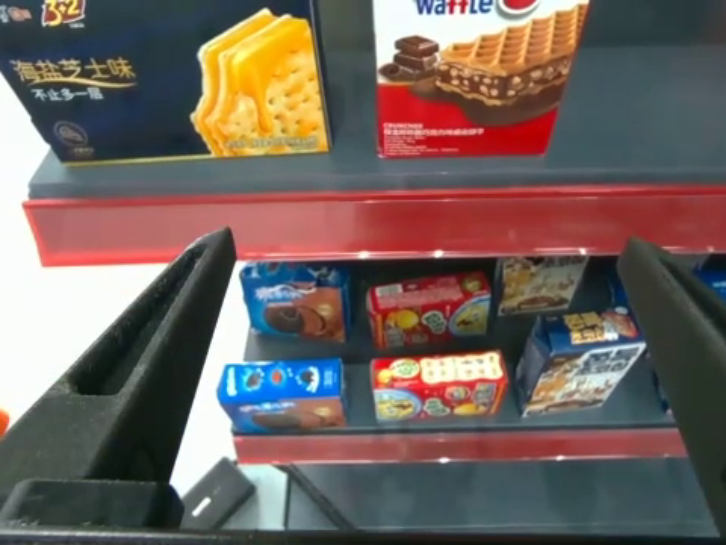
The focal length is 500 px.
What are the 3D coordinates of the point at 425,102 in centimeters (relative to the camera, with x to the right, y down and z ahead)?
(3.3, -8.6, 25.2)

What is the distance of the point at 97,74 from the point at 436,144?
174mm

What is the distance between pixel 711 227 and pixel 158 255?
32.3cm

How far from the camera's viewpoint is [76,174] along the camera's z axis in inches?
11.57

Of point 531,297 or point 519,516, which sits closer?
point 531,297

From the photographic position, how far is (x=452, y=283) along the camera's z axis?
60.4 cm

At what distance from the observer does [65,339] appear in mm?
1279

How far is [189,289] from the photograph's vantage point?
103 millimetres

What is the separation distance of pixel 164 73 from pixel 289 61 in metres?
0.062

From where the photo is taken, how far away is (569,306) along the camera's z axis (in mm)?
629

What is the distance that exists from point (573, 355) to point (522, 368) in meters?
0.077

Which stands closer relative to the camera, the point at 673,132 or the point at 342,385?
the point at 673,132

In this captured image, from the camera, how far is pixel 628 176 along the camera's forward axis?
273mm

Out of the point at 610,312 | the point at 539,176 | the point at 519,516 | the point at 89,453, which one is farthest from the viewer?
the point at 519,516

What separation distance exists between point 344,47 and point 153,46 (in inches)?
5.62

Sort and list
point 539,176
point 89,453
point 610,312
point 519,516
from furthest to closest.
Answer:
1. point 519,516
2. point 610,312
3. point 539,176
4. point 89,453

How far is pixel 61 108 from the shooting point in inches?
10.59

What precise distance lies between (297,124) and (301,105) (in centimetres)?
1.2

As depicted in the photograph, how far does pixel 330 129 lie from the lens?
0.285 m

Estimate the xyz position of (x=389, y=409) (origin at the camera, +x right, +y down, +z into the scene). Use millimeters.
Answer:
(34, 163, 596)

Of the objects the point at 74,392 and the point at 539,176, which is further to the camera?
the point at 539,176

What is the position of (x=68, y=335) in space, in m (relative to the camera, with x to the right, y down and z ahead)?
(-0.726, 0.157, 1.284)

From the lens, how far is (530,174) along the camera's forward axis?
271mm
